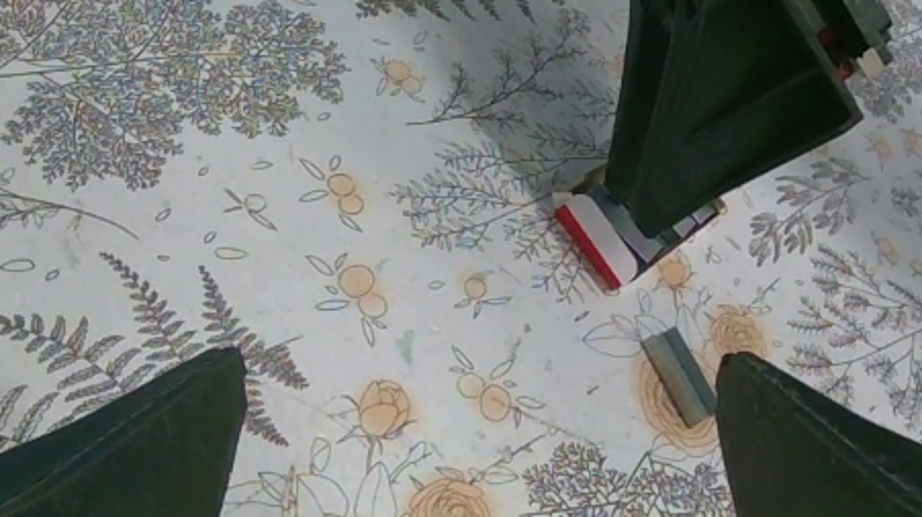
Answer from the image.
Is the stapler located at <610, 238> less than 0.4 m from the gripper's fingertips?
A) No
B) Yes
B)

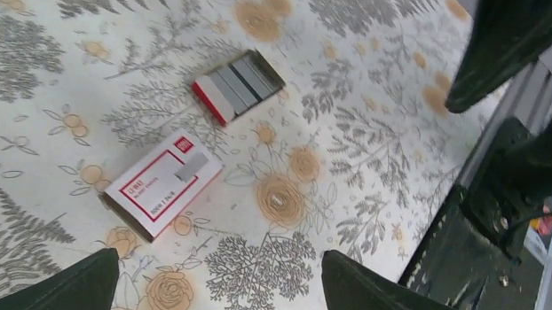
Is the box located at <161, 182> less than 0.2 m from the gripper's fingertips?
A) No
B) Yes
B)

